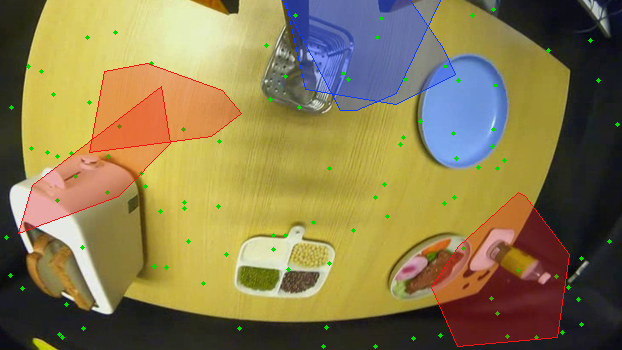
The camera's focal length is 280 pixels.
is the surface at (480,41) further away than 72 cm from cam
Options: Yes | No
No

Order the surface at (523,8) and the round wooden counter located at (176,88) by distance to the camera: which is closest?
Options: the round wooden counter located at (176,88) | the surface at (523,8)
the round wooden counter located at (176,88)

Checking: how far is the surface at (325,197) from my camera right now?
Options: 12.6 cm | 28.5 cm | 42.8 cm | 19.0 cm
42.8 cm

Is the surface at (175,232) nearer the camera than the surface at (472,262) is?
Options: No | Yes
Yes

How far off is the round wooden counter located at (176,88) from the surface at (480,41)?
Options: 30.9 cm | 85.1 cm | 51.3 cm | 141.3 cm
51.3 cm

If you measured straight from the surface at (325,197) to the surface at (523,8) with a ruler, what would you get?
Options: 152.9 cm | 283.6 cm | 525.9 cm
152.9 cm

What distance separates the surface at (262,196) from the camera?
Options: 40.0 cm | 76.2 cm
40.0 cm

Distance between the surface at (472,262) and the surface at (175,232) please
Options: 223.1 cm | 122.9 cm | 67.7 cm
67.7 cm

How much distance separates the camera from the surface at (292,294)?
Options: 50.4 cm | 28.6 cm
50.4 cm

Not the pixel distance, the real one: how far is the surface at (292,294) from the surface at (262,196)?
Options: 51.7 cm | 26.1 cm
26.1 cm

